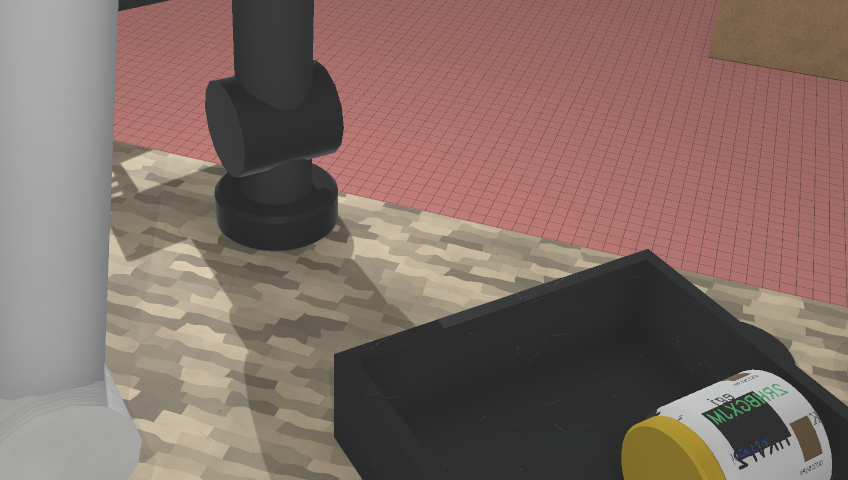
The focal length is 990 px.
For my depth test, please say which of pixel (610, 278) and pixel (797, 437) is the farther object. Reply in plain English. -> I'd go with pixel (610, 278).
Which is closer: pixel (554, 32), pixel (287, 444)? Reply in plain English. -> Pixel (287, 444) sits closer.
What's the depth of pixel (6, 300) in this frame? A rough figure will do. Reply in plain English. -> It's roughly 42 centimetres from the lens.
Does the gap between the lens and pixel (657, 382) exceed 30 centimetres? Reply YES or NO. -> YES
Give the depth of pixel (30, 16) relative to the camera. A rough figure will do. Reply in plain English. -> I'd say 36 centimetres.
